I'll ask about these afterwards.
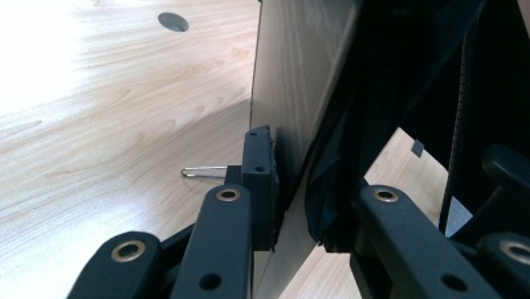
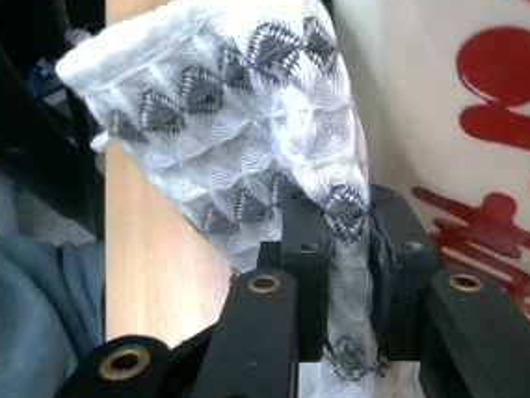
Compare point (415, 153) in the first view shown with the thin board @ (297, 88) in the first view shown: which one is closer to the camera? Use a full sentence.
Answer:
Out of point (415, 153) in the first view shown and the thin board @ (297, 88) in the first view shown, closest to the camera is the thin board @ (297, 88) in the first view shown.
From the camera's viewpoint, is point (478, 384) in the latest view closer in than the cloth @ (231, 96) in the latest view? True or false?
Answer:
true
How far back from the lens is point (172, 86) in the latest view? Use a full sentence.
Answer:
From the lens, point (172, 86) in the latest view is about 9.1 cm away.
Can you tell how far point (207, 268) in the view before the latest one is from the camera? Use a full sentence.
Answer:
Point (207, 268) in the view before the latest one sits 5.3 cm from the camera.
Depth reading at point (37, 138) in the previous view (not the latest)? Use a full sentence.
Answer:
Point (37, 138) in the previous view (not the latest) lies at roughly 26.5 cm from the camera.
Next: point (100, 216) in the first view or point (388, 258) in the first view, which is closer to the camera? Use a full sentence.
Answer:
In the comparison between point (100, 216) in the first view and point (388, 258) in the first view, the closer to the camera is point (388, 258) in the first view.
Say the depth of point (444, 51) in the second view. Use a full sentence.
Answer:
Point (444, 51) in the second view appears at a camera distance of 7.4 cm.
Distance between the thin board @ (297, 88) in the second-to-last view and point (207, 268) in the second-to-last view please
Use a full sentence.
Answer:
The segment joining the thin board @ (297, 88) in the second-to-last view and point (207, 268) in the second-to-last view has a length of 5.1 cm.
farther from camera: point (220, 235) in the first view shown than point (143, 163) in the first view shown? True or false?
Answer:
false
